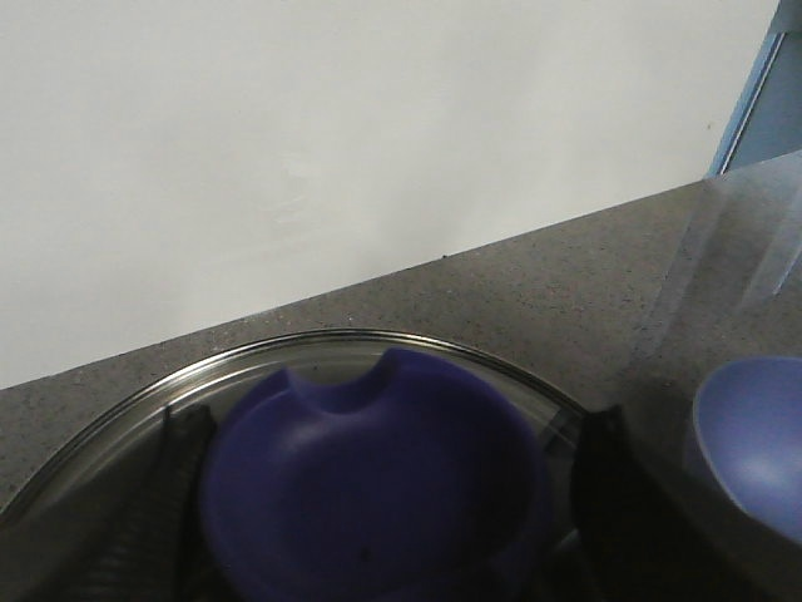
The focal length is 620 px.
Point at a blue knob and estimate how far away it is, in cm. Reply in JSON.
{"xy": [377, 491], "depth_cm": 10.4}
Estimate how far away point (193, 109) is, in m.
0.328
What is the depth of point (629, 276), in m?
0.518
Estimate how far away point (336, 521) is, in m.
0.100
